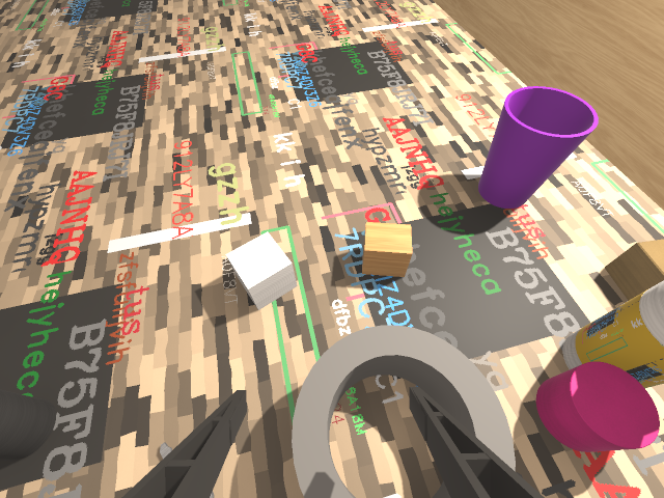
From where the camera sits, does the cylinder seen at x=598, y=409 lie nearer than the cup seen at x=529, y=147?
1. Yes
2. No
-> 1.
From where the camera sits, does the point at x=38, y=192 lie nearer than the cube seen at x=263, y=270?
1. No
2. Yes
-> 1.
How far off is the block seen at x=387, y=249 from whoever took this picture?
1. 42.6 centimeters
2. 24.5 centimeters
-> 2.
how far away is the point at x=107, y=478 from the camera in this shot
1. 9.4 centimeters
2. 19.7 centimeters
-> 2.
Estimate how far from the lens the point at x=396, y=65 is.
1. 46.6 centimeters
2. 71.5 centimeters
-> 1.
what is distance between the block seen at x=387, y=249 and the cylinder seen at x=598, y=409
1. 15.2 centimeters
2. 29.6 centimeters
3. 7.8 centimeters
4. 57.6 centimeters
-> 1.
